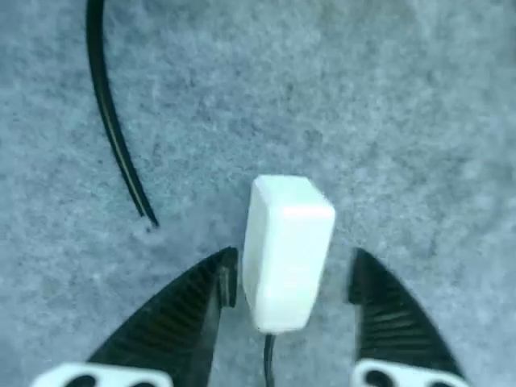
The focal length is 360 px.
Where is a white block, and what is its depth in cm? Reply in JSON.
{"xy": [286, 218], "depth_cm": 11.3}
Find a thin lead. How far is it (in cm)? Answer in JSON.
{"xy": [268, 358], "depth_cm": 16.1}
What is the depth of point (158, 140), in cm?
13.9
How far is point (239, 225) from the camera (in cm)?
14.9
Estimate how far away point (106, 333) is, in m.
0.168
